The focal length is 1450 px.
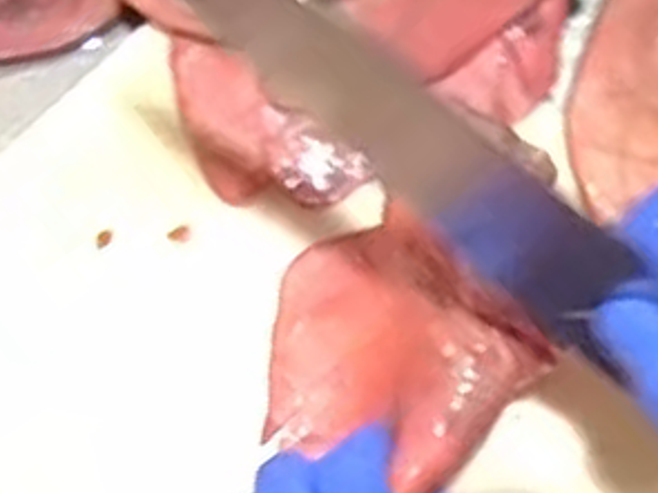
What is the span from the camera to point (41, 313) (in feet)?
1.779

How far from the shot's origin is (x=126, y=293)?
54.2 centimetres

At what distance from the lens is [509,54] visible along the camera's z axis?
0.535 m

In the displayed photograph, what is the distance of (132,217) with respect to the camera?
54.7 cm

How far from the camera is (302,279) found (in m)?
0.530

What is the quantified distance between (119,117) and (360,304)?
12.3cm

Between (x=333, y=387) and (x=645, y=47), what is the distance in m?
0.173

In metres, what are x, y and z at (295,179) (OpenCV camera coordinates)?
(-0.012, -0.025, 0.538)

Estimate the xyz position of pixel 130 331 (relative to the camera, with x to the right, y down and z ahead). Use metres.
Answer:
(-0.073, 0.031, 0.539)

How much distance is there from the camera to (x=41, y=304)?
54.3 centimetres

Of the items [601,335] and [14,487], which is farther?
[14,487]

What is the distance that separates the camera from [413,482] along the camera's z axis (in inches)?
18.16

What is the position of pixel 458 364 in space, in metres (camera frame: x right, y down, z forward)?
(0.042, 0.038, 0.468)

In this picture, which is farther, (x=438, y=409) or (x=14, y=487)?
(x=14, y=487)

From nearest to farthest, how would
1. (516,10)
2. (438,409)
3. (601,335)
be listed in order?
1. (601,335)
2. (438,409)
3. (516,10)

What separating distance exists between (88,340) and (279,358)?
2.85 inches

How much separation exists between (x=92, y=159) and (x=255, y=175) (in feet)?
0.211

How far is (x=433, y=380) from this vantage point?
0.470 metres

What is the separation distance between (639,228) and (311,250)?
0.595ft

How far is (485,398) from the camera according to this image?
46.6 centimetres

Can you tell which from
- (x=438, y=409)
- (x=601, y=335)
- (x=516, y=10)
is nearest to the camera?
(x=601, y=335)

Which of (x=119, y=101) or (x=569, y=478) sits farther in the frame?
(x=119, y=101)

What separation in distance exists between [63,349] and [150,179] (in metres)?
0.071
